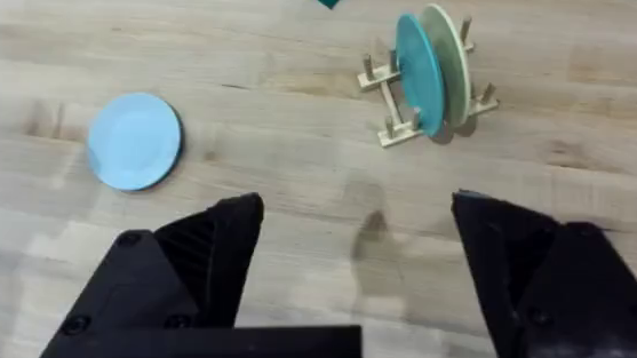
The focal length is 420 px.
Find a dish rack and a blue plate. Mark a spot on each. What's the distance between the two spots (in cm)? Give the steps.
Dish rack: at (380, 78), depth: about 44.8 cm
Blue plate: at (134, 141), depth: about 48.6 cm
Difference in the image plane: about 29.1 cm
Depth difference = 48.6 - 44.8 = 3.8 cm
Distance = sqrt(difference in the image plane^2 + depth difference^2) = sqrt(29.1^2 + 3.8^2) = 29.3 cm
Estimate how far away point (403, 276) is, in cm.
43.0
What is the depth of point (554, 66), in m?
0.443
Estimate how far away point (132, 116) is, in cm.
49.1
